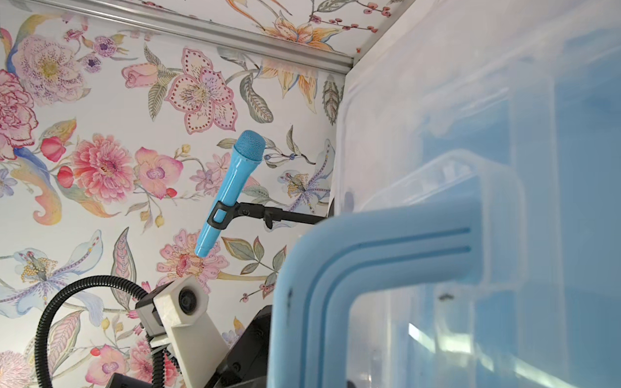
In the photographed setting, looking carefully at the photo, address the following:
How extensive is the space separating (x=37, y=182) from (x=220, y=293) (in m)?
0.42

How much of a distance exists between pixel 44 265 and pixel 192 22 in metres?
0.56

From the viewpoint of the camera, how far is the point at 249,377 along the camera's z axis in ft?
0.86

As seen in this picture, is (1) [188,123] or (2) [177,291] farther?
(1) [188,123]

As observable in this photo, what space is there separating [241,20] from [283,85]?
0.15m

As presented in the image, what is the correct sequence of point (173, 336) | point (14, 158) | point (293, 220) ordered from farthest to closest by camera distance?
1. point (14, 158)
2. point (293, 220)
3. point (173, 336)

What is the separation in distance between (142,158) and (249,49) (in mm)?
314

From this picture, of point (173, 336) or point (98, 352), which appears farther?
point (98, 352)

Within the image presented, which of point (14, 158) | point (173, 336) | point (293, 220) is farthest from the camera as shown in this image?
point (14, 158)

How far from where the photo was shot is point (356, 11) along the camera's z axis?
1.929 ft

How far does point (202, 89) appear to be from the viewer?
718 millimetres

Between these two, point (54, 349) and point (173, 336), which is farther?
point (54, 349)

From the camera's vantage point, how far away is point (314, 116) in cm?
77.3

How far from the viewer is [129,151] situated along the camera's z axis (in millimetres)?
686

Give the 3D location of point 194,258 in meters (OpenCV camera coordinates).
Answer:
(-0.259, 0.134, 0.716)

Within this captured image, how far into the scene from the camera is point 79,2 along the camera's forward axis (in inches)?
25.43

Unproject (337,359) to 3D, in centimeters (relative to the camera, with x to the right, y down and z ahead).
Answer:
(0.6, 3.7, 7.7)

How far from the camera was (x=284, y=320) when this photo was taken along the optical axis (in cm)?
7.8

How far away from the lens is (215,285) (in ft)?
2.38

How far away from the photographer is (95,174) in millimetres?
671

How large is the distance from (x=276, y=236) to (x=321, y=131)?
0.25 m

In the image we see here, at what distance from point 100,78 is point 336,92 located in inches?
19.67

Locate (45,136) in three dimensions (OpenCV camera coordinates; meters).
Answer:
(-0.531, -0.107, 0.650)
